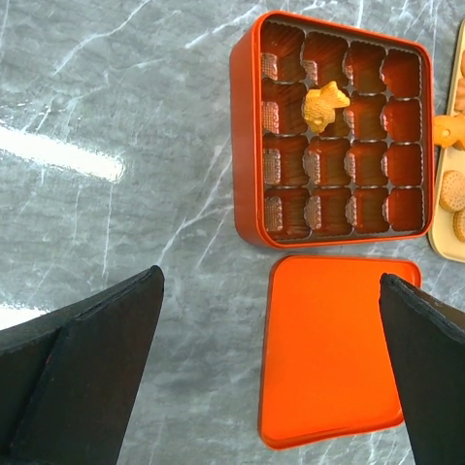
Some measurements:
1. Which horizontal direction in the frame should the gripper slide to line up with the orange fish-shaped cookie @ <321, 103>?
right
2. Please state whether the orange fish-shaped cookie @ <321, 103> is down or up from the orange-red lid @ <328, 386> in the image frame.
up
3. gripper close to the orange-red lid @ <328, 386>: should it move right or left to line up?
right
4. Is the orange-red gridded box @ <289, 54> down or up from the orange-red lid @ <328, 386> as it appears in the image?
up
